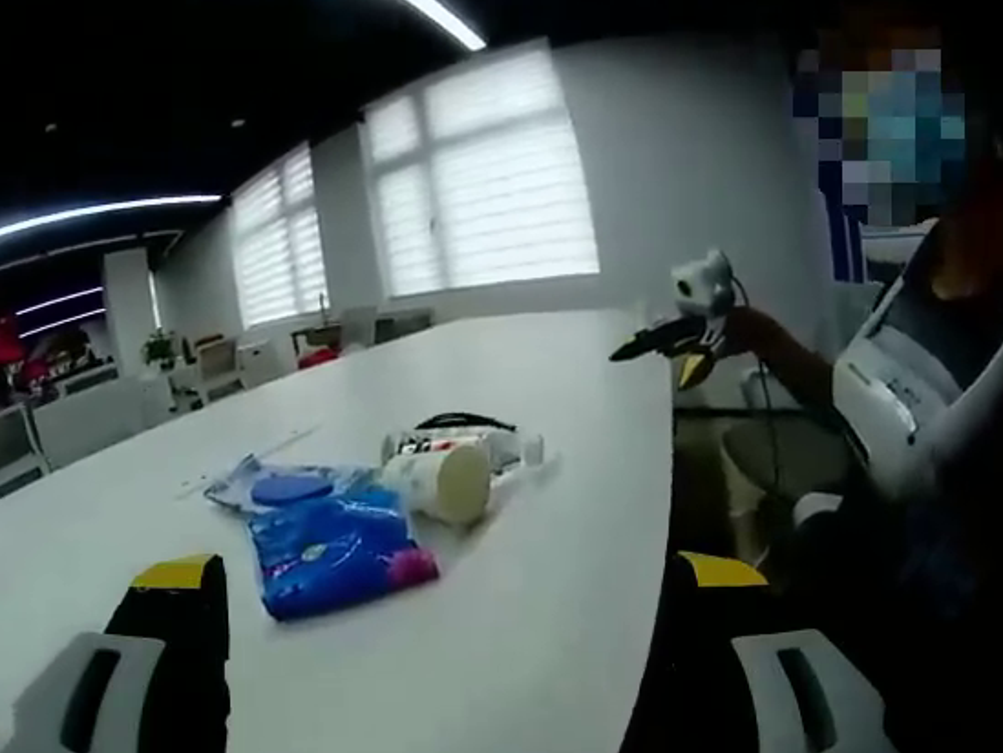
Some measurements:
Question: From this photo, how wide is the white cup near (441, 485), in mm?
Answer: 56 millimetres

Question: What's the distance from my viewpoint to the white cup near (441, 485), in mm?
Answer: 308 millimetres

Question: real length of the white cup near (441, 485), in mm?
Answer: 99 millimetres

